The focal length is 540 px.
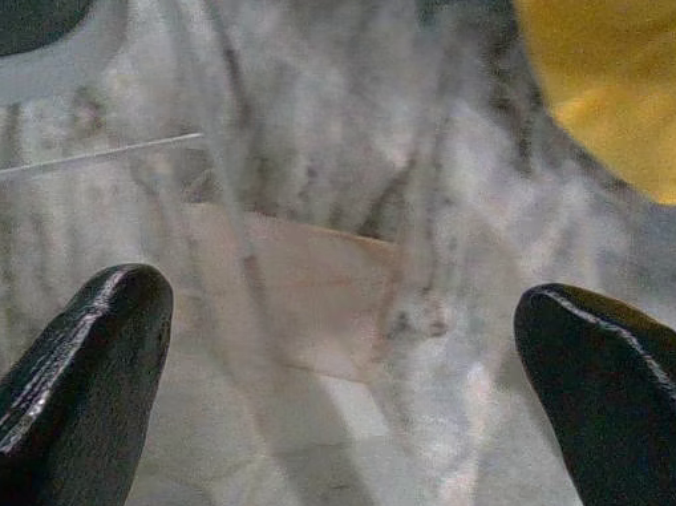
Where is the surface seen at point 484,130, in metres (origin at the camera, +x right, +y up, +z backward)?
(0.223, 0.187, -0.840)

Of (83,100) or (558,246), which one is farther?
(83,100)

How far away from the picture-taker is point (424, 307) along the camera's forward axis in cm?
73.5

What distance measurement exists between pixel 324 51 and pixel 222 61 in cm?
17.9

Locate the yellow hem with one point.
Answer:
[627, 67]

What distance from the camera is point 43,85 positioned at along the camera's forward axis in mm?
440

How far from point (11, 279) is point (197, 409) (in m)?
0.37

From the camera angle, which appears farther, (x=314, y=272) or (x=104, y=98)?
(x=104, y=98)

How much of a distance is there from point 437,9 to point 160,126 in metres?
0.51

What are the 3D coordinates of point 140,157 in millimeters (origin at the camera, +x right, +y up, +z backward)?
(-320, 155, -860)

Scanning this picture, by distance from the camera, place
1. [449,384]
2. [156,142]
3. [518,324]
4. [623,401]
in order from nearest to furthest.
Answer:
[623,401], [518,324], [449,384], [156,142]

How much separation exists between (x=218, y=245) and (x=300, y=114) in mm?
256

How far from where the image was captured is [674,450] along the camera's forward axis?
0.06 metres

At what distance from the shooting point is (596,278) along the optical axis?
28.76 inches

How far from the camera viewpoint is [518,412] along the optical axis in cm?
67.3

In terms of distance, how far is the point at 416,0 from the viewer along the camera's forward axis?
934 mm

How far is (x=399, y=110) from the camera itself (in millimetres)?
866

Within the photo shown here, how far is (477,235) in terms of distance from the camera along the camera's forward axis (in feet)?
2.53
